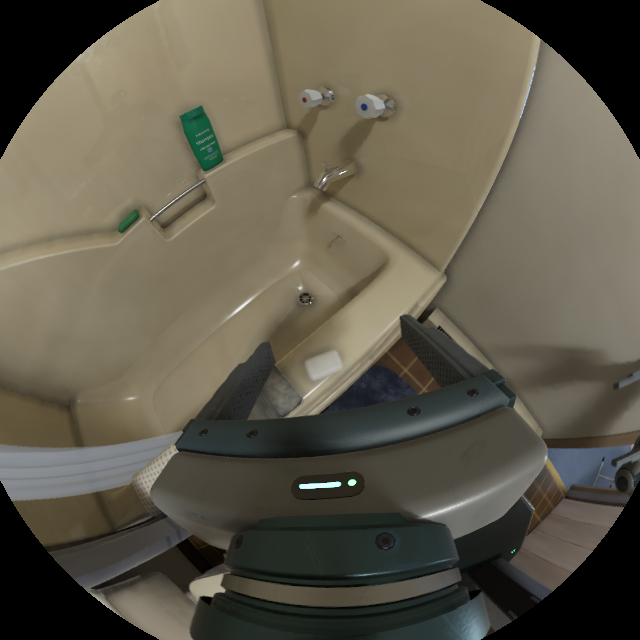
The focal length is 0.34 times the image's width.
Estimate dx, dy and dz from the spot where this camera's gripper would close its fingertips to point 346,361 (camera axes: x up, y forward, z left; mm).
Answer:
(-76, 282, -46)

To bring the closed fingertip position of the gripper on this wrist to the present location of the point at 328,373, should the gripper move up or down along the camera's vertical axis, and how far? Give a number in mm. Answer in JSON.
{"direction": "down", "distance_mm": 97}

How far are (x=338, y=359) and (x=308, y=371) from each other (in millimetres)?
71

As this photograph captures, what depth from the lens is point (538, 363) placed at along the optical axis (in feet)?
1.345

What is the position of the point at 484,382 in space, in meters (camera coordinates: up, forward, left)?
(-0.024, 0.063, -0.063)

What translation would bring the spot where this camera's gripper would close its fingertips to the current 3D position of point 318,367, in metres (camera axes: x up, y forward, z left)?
(-0.084, 0.255, 0.018)

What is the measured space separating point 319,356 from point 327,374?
0.144 feet

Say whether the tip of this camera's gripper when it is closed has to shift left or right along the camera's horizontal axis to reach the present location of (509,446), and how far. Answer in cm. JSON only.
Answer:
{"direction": "right", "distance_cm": 3.5}

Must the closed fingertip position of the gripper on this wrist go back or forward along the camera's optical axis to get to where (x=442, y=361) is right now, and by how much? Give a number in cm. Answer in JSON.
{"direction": "back", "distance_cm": 9.6}

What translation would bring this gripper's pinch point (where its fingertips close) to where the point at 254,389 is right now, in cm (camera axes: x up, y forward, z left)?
(-3.4, -5.2, 6.5)

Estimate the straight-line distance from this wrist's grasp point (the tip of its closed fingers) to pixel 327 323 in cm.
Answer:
32.6

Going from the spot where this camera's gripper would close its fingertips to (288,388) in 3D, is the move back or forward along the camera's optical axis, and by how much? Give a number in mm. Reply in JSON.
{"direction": "forward", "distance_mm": 265}

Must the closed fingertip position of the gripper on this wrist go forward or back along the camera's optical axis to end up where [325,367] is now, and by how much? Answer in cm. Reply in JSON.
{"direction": "forward", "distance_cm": 25.4}

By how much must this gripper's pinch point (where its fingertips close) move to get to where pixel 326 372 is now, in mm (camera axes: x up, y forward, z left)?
(-94, 251, 1)

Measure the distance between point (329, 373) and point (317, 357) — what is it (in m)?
0.044

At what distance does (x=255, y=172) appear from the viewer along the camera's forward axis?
578 mm

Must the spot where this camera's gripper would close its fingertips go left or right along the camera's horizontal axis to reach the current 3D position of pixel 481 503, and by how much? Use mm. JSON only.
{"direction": "right", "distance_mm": 23}

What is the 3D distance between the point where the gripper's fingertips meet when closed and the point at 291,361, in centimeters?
31.2

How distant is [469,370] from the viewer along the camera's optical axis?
0.288 feet

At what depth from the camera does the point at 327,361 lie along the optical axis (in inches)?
18.32
